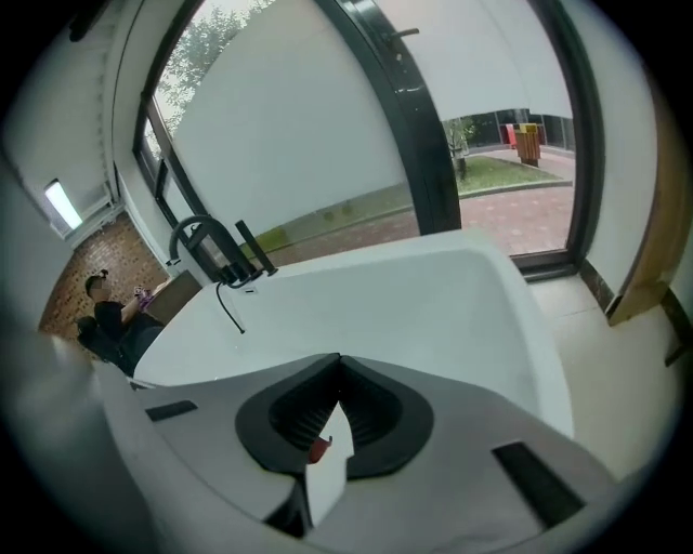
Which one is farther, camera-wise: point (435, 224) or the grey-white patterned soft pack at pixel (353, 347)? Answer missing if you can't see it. missing
I need to know: is point (289, 285) over 7.5 inches from the camera? Return a boolean. True
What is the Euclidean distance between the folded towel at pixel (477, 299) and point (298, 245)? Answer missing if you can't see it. missing
Does this frame include the tub? Return a boolean. True
Point (453, 256) is how far from the camera? About 9.7 inches.
